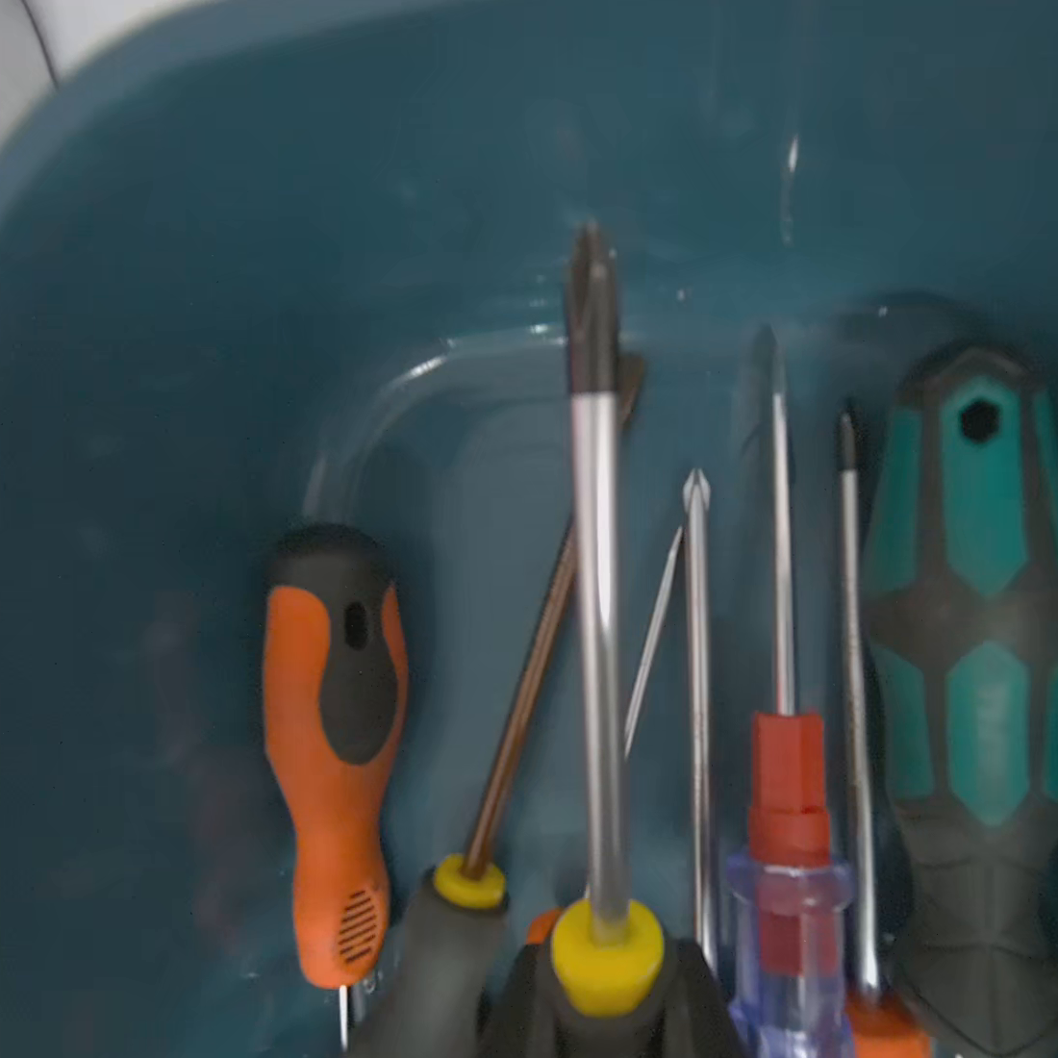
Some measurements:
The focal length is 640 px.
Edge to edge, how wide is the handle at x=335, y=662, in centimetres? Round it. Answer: 2
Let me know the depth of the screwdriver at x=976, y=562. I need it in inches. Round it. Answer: 4
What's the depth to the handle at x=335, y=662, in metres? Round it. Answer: 0.12
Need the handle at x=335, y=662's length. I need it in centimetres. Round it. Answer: 8
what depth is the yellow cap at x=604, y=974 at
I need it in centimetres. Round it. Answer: 8
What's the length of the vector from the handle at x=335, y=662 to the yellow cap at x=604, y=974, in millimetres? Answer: 69
